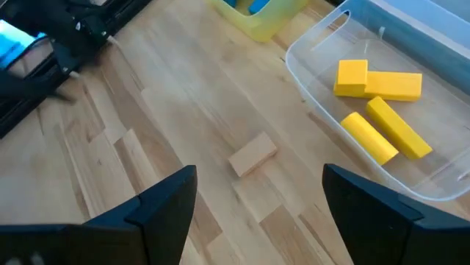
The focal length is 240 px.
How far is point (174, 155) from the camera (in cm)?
36.3
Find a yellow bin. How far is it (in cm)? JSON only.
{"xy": [261, 24], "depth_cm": 33.4}
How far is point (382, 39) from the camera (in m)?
0.311
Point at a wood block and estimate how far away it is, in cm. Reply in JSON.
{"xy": [260, 149], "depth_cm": 30.7}
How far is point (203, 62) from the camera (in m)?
0.400
